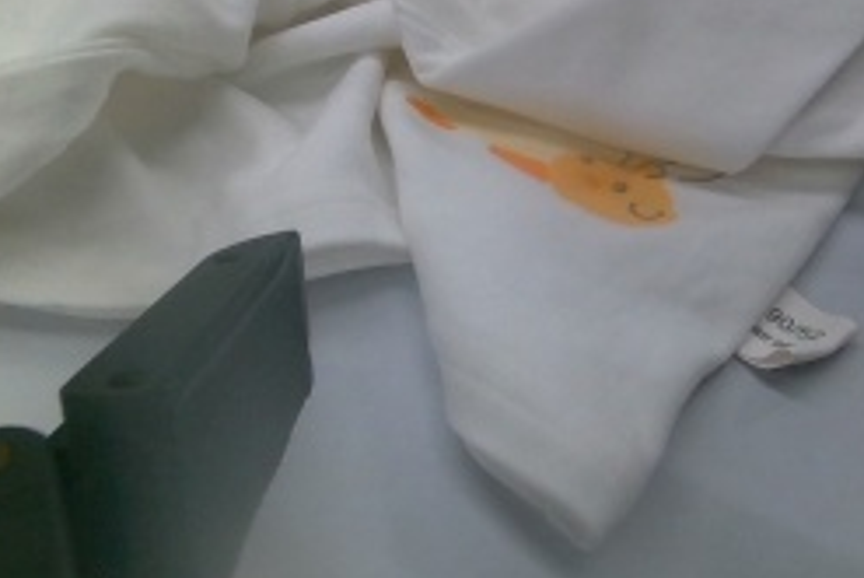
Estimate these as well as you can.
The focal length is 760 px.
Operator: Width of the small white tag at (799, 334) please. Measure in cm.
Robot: approximately 1.5 centimeters
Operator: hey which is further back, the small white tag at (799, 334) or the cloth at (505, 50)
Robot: the cloth
